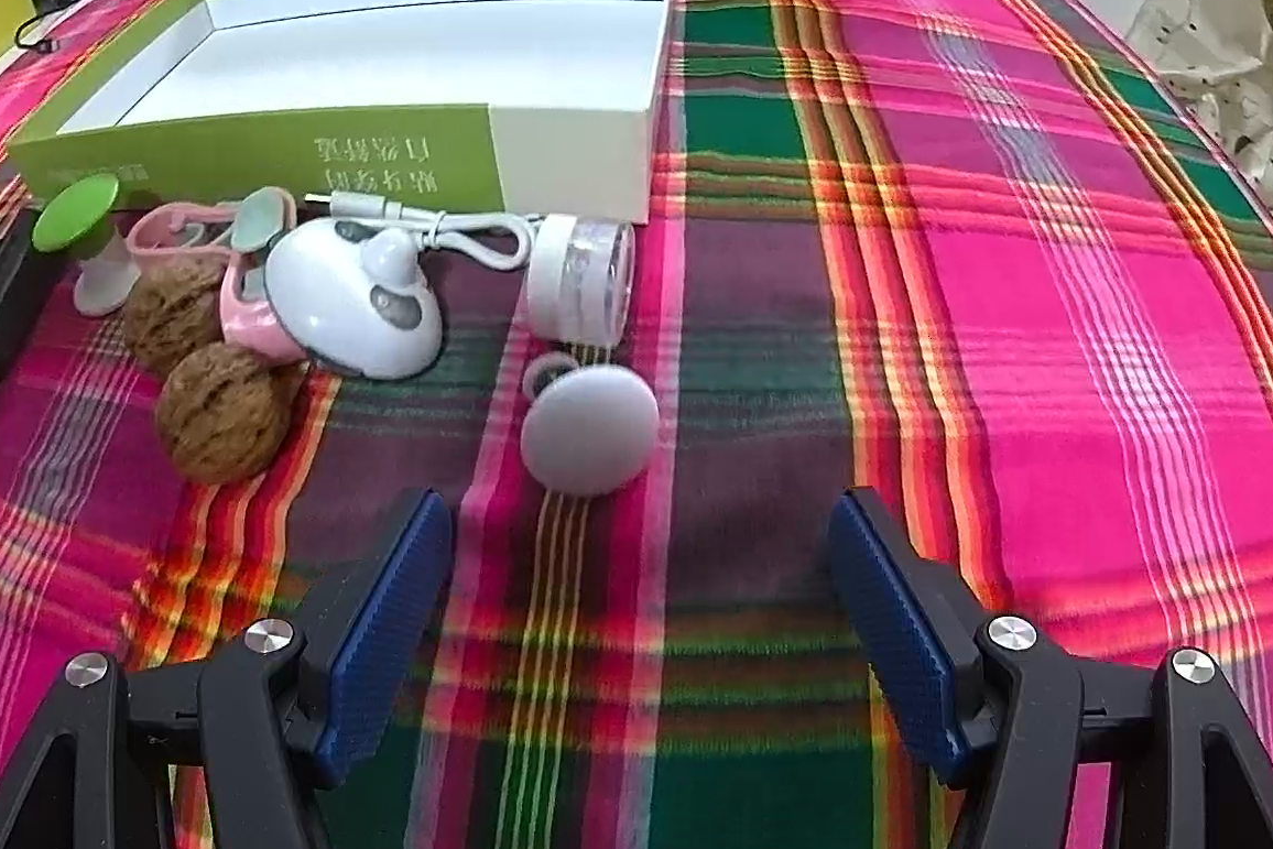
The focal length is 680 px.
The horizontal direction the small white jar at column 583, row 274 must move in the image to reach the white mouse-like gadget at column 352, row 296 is left.
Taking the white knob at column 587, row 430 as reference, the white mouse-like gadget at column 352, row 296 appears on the left side in the photo.
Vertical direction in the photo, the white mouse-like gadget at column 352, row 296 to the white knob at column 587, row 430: down.
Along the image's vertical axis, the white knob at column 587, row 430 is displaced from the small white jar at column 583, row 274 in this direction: down.
